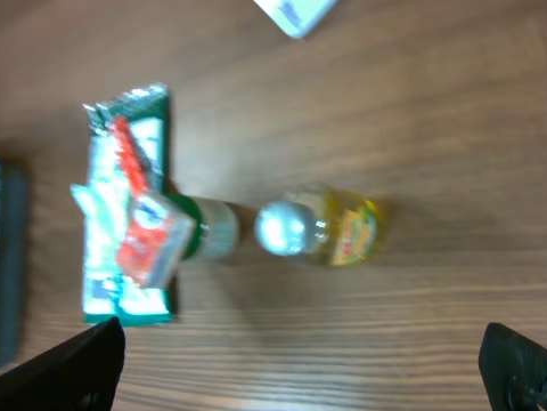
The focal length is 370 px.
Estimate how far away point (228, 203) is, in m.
0.421
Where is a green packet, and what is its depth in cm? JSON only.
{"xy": [114, 298], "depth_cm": 46.0}
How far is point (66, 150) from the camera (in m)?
0.554
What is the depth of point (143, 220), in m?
0.319
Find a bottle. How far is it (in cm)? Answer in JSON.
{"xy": [317, 227], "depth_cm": 21.7}
